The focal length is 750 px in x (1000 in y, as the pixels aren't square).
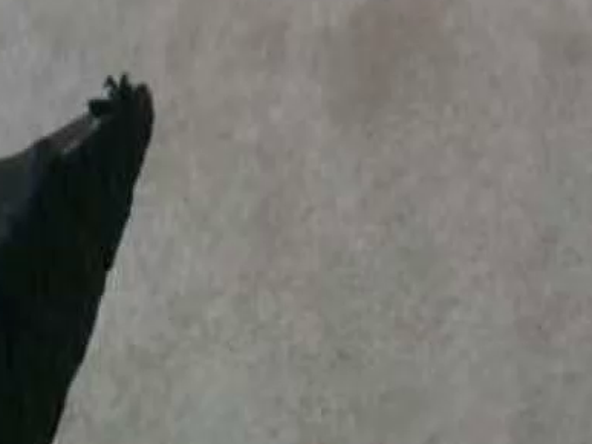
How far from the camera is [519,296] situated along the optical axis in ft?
1.24

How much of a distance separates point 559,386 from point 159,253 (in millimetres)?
235

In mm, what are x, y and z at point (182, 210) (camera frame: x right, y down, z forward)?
(-66, -6, 463)

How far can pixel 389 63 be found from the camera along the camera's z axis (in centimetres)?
46.0

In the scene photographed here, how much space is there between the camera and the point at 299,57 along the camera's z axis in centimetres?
48.3

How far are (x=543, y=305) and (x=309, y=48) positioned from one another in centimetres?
19.9

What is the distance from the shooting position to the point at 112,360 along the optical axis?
438mm

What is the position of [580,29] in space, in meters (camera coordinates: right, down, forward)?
(0.173, -0.087, 0.427)

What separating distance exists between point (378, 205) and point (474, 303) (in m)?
0.07

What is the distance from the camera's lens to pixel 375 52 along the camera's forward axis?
466 mm

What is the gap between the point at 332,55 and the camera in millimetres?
475

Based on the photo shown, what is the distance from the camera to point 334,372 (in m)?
0.40

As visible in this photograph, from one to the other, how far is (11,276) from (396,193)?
349 millimetres

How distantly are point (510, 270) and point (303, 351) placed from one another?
0.11 meters

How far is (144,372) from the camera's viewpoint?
42.9 cm

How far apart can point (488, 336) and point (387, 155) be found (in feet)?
0.34

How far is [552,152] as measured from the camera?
0.40 meters

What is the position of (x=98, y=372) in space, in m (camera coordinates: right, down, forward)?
(-0.106, 0.061, 0.438)

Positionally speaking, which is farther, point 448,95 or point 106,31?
point 106,31
